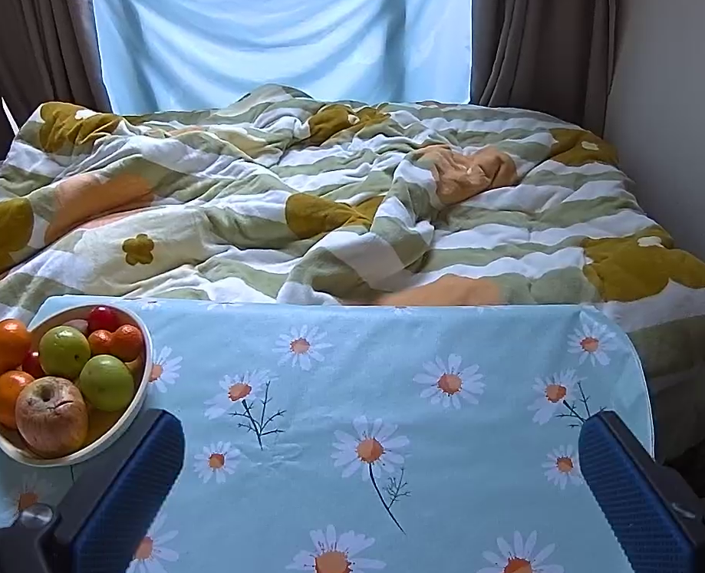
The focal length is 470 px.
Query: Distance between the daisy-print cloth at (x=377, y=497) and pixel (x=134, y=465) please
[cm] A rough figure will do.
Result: roughly 29 cm
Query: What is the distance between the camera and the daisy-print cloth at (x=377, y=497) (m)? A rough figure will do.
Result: roughly 0.34 m
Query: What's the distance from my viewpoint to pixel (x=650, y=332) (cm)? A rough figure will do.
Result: roughly 57 cm
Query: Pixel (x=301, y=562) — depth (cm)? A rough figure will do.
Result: roughly 30 cm
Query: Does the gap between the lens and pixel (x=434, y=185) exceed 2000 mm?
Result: no
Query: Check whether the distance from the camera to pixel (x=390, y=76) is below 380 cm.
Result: yes
